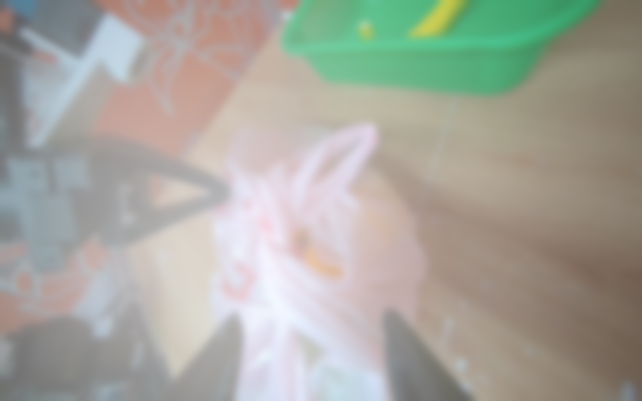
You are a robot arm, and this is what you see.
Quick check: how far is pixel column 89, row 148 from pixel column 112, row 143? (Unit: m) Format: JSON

{"estimate_m": 0.022}

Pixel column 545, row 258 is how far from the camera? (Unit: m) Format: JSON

{"estimate_m": 0.190}

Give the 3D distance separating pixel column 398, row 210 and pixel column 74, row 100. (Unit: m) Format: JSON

{"estimate_m": 0.237}

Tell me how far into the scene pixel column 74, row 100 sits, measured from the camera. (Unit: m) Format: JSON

{"estimate_m": 0.135}

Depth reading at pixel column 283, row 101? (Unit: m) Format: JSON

{"estimate_m": 0.475}

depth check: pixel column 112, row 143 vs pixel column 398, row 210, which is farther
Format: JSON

{"estimate": "pixel column 398, row 210"}

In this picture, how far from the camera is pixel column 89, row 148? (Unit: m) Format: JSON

{"estimate_m": 0.130}

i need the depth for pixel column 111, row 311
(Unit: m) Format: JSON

{"estimate_m": 0.456}

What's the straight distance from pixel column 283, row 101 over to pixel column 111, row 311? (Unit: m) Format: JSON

{"estimate_m": 0.536}

